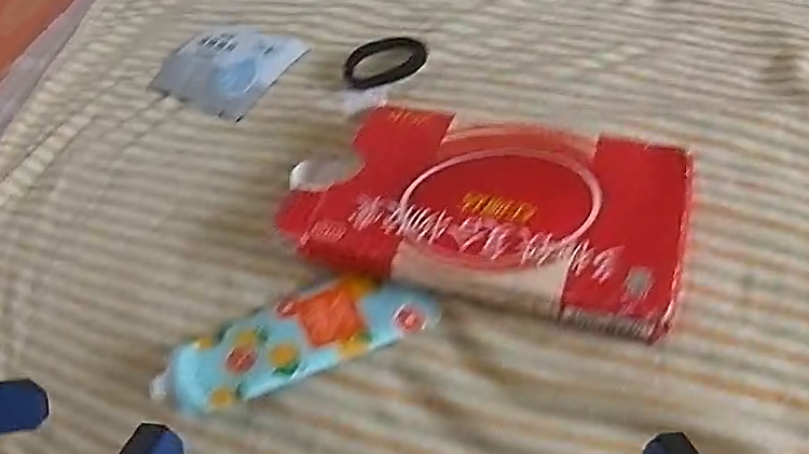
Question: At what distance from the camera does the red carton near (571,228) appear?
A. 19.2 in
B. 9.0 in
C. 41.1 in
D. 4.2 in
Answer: B. 9.0 in

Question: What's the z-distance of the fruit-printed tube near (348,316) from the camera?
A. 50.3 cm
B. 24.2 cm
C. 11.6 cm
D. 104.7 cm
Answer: B. 24.2 cm

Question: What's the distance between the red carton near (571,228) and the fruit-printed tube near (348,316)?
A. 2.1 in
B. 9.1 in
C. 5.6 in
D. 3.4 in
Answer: D. 3.4 in

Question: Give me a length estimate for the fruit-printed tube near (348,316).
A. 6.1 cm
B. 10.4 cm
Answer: B. 10.4 cm

